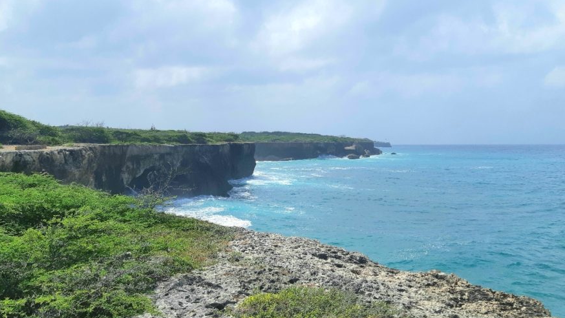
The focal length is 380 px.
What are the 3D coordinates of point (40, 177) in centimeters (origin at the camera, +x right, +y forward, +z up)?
(-1023, 1542, -78)

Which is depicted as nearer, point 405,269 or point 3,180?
point 3,180

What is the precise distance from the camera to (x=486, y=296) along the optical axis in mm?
9610

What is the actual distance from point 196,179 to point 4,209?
3572cm

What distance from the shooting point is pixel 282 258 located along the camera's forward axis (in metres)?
11.0

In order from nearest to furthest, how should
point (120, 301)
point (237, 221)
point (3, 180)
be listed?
point (120, 301), point (3, 180), point (237, 221)

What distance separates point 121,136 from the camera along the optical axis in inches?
1854

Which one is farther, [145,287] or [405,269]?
[405,269]

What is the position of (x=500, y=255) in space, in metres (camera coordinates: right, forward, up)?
(11.10, 19.89, -4.95)

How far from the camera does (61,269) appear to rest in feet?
25.0

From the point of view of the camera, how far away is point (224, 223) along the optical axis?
25.9 metres

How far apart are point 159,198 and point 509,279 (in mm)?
15500

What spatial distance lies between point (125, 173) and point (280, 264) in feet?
91.7

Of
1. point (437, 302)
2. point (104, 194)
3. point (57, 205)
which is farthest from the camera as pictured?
point (104, 194)

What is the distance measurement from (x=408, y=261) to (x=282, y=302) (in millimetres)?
13423

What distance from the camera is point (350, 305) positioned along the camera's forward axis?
7391 mm

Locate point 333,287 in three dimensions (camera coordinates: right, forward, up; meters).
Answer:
(1.11, 8.41, -2.85)

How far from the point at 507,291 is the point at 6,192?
60.3ft

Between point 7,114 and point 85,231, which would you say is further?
point 7,114

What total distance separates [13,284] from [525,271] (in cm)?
1953

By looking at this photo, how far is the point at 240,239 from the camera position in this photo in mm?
13468

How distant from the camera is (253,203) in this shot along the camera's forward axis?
3681 cm

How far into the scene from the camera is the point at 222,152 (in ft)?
175
